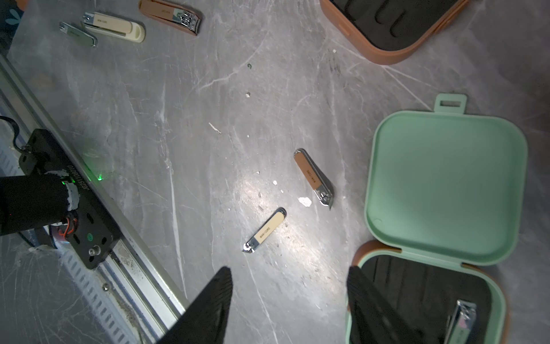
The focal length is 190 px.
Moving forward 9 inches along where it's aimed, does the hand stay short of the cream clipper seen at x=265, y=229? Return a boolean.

false

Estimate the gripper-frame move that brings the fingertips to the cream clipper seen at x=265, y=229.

left: 0.6 inches, down: 2.1 inches, forward: 3.5 inches

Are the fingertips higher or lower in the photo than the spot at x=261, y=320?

higher

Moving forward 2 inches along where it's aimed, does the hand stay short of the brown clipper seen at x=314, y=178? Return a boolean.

true

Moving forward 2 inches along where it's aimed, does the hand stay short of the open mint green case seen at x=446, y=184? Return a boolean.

true

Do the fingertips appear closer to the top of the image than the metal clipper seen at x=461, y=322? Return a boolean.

true

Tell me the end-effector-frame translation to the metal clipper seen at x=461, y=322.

right: 5.9 inches, down: 3.5 inches, forward: 1.1 inches

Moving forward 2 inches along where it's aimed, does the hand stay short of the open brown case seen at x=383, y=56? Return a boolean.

true

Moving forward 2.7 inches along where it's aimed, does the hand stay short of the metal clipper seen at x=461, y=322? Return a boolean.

false

